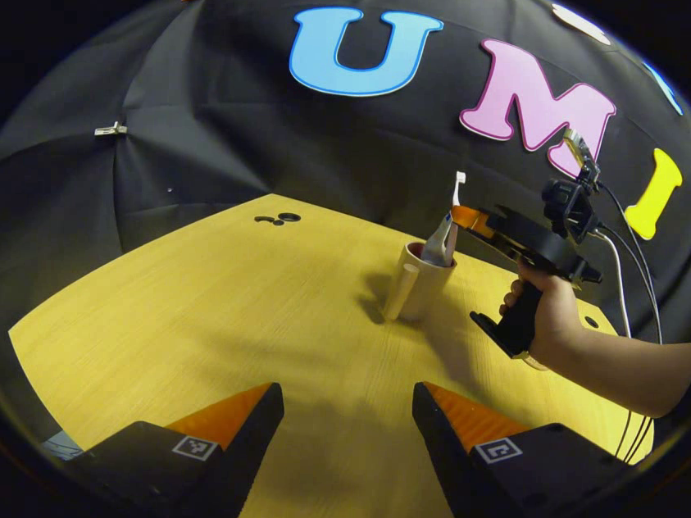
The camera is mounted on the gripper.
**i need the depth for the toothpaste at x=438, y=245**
Roughly 12.7in.

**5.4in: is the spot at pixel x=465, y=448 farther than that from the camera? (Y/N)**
N.

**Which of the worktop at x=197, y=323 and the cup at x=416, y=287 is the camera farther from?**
The more distant is the cup.

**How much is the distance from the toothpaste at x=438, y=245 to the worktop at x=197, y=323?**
I'd say 12.4in.

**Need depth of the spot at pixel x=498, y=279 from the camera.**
Estimated at 21.1in.

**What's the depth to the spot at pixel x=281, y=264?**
About 16.2in from the camera.

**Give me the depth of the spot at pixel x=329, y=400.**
8.5in, roughly.

